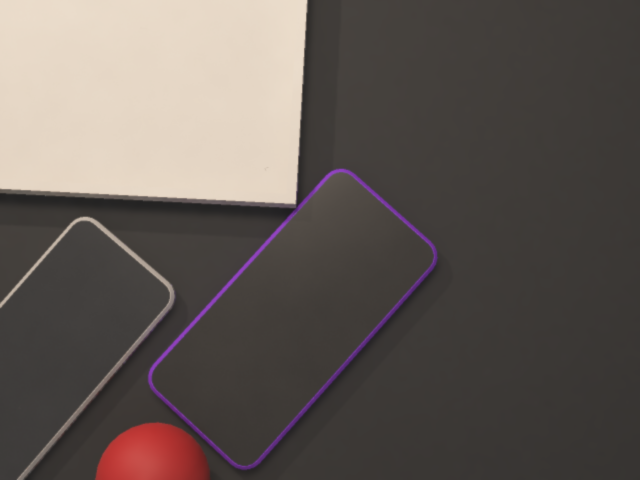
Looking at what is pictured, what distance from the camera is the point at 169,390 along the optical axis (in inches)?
19.71

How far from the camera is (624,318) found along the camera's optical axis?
512 mm

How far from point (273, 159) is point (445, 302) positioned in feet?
0.40

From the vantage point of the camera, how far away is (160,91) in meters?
0.53

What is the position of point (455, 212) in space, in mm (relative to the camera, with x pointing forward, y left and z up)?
(519, -74, 15)

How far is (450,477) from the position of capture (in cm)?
50.3

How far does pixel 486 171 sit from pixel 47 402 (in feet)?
0.88

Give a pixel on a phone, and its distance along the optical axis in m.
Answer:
(292, 318), 0.505 m

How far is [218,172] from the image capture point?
519 millimetres

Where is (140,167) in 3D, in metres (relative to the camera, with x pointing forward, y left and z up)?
(0.520, 0.098, 0.040)

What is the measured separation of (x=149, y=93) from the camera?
524mm

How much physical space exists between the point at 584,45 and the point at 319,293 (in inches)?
8.01

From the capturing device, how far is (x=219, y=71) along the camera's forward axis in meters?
0.53

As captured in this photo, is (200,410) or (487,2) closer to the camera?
(200,410)

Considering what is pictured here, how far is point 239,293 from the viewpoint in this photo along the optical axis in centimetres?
50.6

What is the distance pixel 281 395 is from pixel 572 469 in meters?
0.16
